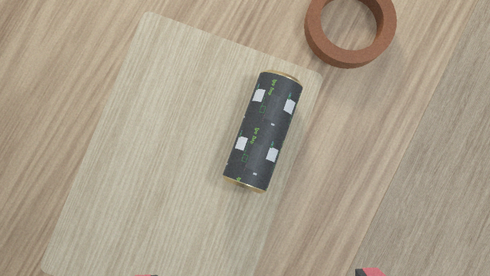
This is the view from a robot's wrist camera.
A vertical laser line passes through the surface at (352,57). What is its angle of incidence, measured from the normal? Approx. 0 degrees
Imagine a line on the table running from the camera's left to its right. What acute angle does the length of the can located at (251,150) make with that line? Approx. 70 degrees
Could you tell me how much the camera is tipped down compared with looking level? Approx. 84 degrees
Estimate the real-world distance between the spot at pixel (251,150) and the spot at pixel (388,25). Approx. 0.225 m
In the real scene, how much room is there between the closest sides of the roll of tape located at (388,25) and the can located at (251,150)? Approx. 0.048 m
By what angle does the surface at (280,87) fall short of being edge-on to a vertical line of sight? Approx. 88 degrees
